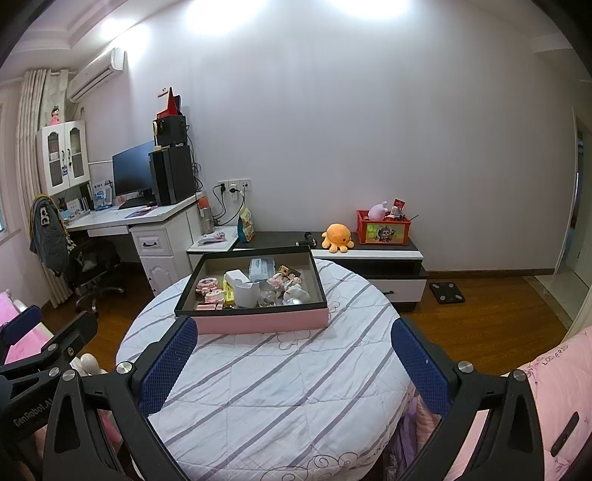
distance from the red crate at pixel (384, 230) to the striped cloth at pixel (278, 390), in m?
roughly 1.26 metres
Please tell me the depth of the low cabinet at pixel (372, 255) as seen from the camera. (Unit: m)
roughly 1.28 metres
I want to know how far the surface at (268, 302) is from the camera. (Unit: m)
roughly 0.44 metres
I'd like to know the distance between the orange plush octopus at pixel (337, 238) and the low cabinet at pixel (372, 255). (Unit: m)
roughly 0.23 metres
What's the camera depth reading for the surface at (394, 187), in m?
roughly 1.47 metres
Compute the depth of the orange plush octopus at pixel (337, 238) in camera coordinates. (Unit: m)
roughly 1.33 metres
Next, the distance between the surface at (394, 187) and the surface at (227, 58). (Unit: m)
roughly 1.49 metres
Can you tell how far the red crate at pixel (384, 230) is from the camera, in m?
roughly 1.37 metres
